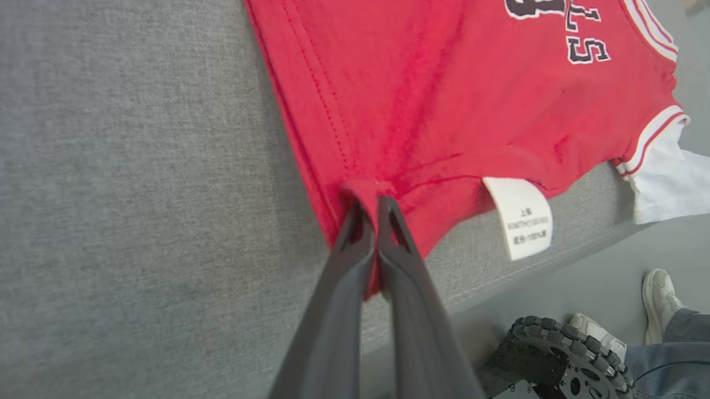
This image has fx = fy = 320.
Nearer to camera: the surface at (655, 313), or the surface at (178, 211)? The surface at (178, 211)
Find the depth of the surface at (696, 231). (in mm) 1107 millimetres
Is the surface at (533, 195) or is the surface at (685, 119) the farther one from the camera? The surface at (685, 119)
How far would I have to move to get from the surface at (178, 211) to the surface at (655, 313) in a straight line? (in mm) 1170 millimetres
